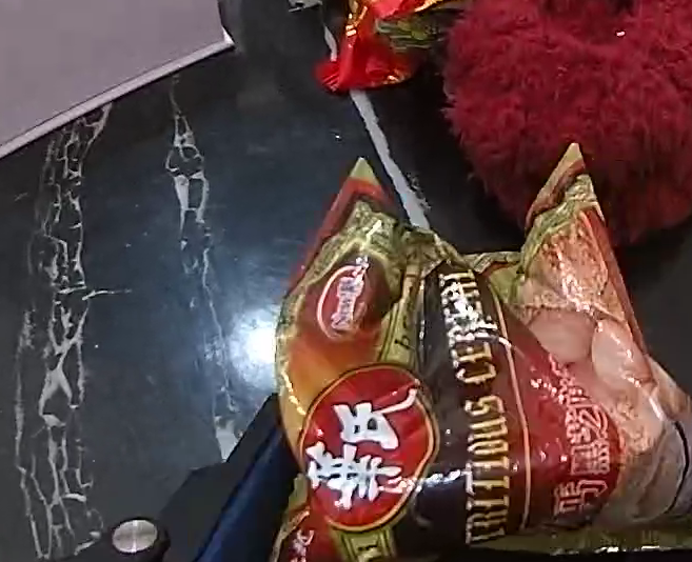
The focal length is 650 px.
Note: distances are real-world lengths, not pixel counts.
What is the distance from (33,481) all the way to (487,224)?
124 mm

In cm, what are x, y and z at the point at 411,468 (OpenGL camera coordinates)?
(0.7, -2.4, -7.9)

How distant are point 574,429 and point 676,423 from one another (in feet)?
0.064

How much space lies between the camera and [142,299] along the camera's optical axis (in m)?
0.151

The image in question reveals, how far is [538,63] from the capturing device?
0.124 m

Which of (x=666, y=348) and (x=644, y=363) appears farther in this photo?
(x=666, y=348)

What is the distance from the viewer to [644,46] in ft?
0.399

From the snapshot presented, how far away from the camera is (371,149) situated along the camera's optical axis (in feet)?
0.564

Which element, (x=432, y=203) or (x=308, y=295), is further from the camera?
(x=432, y=203)

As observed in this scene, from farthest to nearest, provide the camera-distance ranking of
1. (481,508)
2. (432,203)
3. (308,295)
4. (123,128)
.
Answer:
1. (123,128)
2. (432,203)
3. (308,295)
4. (481,508)

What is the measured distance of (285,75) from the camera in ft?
0.633

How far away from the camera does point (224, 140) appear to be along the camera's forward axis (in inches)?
7.03

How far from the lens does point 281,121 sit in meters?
0.181

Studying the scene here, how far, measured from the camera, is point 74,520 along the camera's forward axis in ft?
0.401

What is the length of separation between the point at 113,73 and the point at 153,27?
0.062 ft

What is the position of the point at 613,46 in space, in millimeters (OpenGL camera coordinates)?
(56, 50, -123)

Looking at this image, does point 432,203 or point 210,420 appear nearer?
point 210,420

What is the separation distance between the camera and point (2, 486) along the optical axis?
0.127m

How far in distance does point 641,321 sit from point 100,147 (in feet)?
0.514

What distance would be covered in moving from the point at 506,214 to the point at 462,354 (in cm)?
7.8

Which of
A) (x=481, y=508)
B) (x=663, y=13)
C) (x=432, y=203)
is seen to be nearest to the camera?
(x=481, y=508)

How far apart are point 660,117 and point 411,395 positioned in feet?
0.252

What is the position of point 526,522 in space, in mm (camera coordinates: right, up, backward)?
(22, -32, -79)
